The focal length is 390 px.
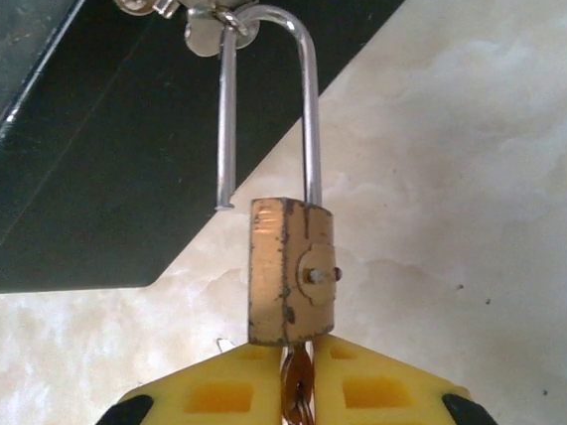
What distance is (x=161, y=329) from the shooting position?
0.173 metres

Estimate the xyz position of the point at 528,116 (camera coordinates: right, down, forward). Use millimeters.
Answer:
(70, -27, 108)

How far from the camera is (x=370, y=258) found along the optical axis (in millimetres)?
127

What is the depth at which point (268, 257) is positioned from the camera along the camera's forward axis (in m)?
0.074

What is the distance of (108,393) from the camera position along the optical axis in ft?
0.609

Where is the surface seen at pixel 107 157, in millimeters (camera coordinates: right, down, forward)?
(-49, -15, 110)

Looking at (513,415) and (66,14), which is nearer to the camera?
(66,14)

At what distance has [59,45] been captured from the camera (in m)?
0.082

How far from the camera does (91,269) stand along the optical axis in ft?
0.478

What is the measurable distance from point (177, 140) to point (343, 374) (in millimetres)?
84

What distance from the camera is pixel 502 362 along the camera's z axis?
10.4 cm

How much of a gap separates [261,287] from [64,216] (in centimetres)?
7.7

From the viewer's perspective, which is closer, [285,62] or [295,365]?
[295,365]

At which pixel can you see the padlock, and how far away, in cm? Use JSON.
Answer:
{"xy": [288, 272], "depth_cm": 7.3}

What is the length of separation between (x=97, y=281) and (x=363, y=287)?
4.01 inches

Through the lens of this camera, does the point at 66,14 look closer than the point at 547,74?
Yes

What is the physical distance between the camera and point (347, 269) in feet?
0.429
